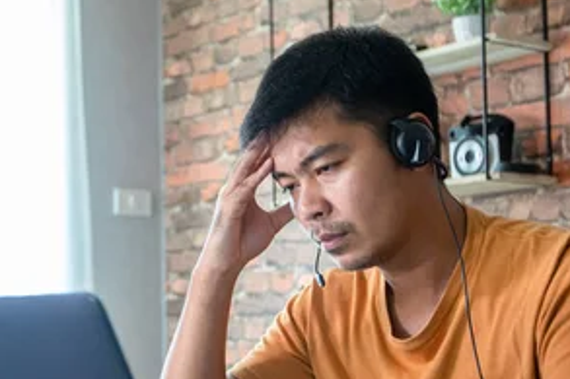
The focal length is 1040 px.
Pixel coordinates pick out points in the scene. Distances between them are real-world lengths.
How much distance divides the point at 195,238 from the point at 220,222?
214 centimetres

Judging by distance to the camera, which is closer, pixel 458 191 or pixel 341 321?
pixel 341 321

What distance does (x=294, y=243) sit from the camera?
3257mm

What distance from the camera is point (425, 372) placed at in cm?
136

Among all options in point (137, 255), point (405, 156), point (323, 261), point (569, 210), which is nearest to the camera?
point (405, 156)

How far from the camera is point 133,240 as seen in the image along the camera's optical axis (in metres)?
3.69

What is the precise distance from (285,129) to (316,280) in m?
0.26

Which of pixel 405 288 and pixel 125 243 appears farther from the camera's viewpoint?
pixel 125 243

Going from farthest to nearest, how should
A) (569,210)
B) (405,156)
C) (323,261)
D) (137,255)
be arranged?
(137,255) → (323,261) → (569,210) → (405,156)

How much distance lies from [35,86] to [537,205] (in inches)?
68.1

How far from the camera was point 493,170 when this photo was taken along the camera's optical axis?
99.6 inches

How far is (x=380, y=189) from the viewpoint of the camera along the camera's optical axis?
1.40 m

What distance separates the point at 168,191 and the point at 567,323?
268 cm

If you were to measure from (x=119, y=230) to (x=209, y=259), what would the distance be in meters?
2.20

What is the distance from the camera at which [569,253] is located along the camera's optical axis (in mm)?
1275

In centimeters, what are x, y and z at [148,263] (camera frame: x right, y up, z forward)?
(-49, -27, 374)

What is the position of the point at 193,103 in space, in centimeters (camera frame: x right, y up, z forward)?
(-32, 30, 370)

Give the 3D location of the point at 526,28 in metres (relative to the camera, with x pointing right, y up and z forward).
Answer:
(0.59, 0.40, 2.69)

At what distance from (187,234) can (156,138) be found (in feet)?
1.28

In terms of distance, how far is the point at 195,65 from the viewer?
370 centimetres

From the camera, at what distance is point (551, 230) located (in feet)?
4.50

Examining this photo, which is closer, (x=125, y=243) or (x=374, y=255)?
(x=374, y=255)

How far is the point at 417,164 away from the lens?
138 centimetres
